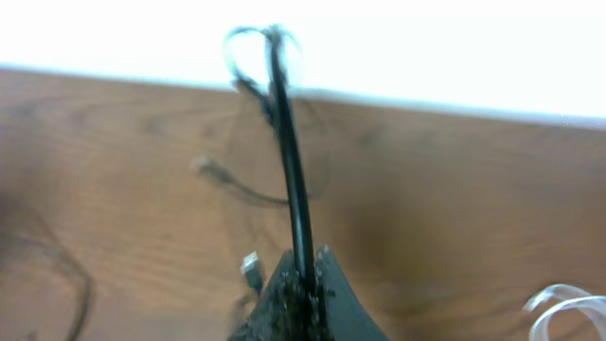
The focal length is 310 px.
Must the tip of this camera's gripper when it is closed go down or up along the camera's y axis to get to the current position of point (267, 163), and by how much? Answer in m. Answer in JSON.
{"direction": "up", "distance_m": 0.043}

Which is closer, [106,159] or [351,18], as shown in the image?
[351,18]

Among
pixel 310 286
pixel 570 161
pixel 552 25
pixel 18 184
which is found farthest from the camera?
pixel 570 161

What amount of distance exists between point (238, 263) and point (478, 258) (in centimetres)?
31.0

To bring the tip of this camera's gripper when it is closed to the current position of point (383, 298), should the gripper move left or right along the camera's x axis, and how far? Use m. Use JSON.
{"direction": "right", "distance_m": 0.100}

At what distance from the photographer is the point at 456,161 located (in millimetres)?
478

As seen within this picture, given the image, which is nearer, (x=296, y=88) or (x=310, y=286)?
(x=310, y=286)

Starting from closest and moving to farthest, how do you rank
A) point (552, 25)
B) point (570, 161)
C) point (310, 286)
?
point (310, 286) < point (552, 25) < point (570, 161)

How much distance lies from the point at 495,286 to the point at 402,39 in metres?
0.340

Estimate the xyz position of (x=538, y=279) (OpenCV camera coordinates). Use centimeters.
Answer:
(30.2, 14.1, 38.6)

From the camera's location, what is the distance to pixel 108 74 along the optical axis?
20.75 inches

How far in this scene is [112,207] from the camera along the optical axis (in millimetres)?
412

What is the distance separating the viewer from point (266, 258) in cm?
38.5

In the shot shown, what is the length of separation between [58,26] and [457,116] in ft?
2.127

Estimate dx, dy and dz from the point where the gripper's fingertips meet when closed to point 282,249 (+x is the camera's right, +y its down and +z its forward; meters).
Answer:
(-0.022, 0.068, 0.297)

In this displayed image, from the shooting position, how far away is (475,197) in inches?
17.52

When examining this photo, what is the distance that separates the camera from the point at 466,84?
1.548 ft

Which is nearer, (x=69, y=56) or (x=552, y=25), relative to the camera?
(x=552, y=25)

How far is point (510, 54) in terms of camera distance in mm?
420

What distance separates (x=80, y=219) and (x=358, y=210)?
0.370 m

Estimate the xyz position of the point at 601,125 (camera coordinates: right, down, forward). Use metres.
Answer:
(0.522, -0.075, 0.528)

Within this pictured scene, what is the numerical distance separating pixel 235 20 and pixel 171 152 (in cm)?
21.2

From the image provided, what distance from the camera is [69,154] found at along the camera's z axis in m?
0.454

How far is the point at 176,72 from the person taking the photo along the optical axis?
19.90 inches

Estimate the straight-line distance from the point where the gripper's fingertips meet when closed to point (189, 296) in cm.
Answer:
31.4

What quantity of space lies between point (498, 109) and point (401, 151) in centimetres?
19.2

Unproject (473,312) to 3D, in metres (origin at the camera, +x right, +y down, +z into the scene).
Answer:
(0.206, 0.170, 0.361)
